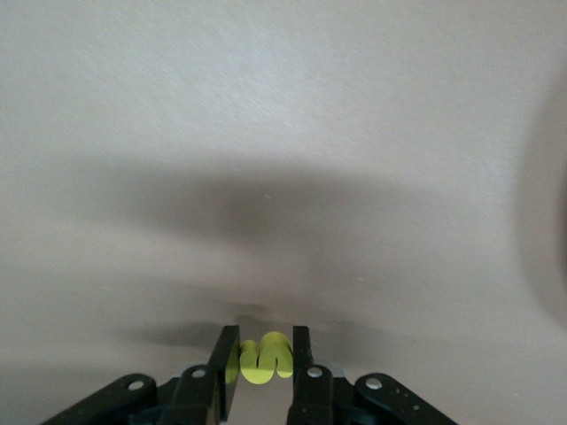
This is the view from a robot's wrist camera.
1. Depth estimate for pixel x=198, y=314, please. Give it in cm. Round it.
Pixel x=198, y=314 sits about 17cm away.
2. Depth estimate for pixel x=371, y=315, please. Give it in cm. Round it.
Pixel x=371, y=315 sits about 18cm away.
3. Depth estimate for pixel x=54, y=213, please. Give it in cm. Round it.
Pixel x=54, y=213 sits about 15cm away.
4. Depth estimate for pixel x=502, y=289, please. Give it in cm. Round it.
Pixel x=502, y=289 sits about 18cm away.
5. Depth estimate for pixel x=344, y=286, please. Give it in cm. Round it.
Pixel x=344, y=286 sits about 17cm away.
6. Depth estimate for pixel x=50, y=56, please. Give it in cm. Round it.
Pixel x=50, y=56 sits about 14cm away.
